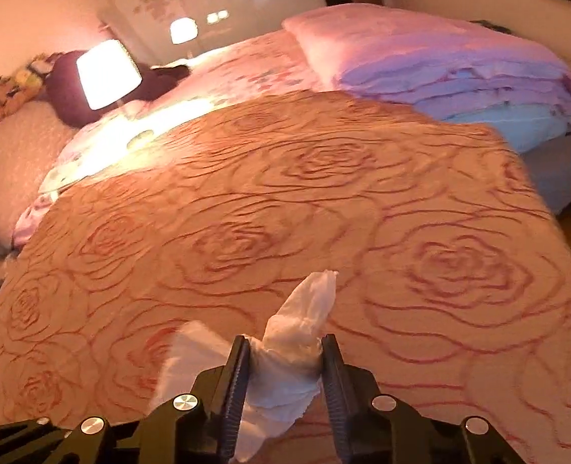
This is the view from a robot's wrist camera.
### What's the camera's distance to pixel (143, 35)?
2.759m.

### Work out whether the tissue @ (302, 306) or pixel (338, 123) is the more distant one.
Pixel (338, 123).

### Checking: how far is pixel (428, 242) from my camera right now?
I'd estimate 0.185m.

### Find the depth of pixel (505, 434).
About 0.094m from the camera.

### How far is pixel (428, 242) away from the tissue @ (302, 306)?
roughly 0.114m

